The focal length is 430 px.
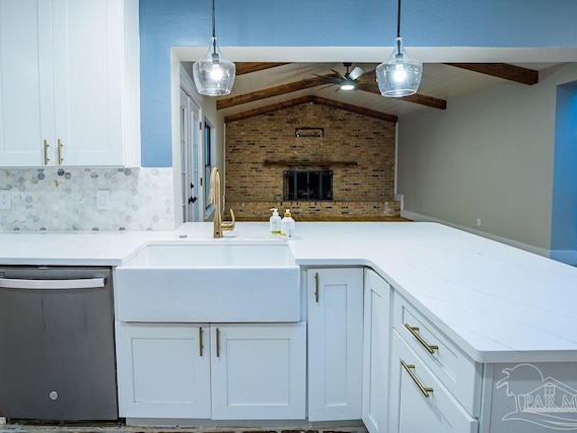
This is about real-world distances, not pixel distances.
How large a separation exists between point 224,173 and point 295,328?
353 inches

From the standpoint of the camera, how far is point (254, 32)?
2489mm

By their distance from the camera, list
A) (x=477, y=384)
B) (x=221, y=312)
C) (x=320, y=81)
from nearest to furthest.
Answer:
1. (x=477, y=384)
2. (x=221, y=312)
3. (x=320, y=81)

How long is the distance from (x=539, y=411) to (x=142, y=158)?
2268 millimetres

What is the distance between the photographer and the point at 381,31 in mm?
2507

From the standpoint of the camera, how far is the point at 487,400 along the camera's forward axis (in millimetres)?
946

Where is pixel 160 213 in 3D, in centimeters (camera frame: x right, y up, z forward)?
(-76, 2, 255)

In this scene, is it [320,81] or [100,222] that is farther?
[320,81]

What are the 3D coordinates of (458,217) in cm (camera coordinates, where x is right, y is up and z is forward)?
(309, -2, 779)

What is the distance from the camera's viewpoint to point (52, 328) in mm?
1847

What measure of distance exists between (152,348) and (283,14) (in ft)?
6.36

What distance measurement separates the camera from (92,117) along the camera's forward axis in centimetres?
222

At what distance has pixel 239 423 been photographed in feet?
6.43

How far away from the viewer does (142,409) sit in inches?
74.5

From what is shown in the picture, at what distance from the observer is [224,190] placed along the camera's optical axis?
10.6 m

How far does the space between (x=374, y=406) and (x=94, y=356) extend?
3.98 feet

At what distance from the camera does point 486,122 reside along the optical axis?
691 centimetres

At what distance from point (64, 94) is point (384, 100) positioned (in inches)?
315

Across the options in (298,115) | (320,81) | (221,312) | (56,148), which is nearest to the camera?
(221,312)

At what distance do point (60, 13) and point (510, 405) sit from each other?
8.26ft

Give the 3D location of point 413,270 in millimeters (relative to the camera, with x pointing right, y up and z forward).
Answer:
(463, -200, 1595)

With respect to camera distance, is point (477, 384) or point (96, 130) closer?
point (477, 384)
